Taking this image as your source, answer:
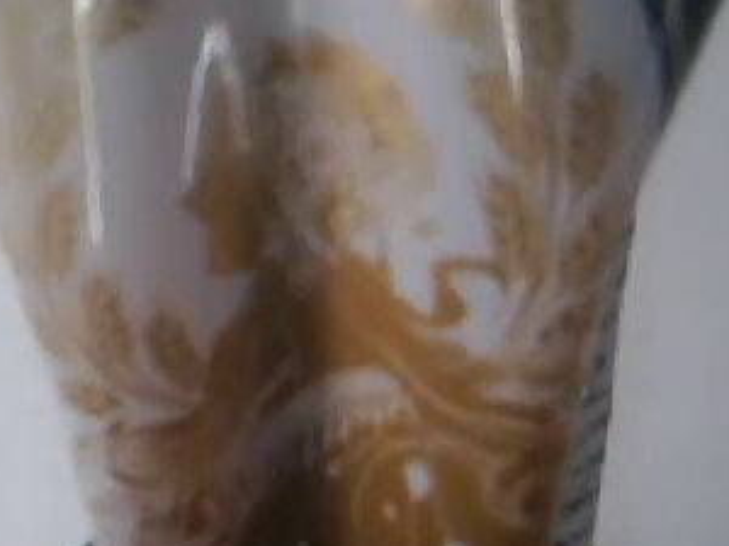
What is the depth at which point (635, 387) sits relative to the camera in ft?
0.697

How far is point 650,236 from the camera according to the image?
21.1 centimetres

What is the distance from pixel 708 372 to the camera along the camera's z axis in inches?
8.35

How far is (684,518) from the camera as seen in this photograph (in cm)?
21.4
